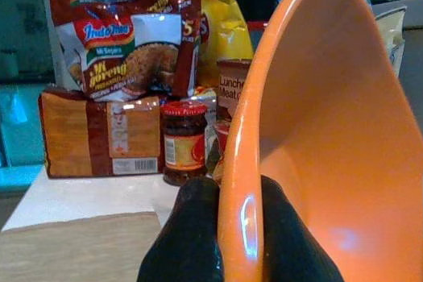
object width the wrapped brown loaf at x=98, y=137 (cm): 10.5
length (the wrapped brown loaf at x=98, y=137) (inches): 6.2
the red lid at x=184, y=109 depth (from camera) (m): 0.420
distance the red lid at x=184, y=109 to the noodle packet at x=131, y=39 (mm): 110
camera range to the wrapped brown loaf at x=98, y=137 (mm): 446
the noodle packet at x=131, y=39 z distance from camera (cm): 41.6
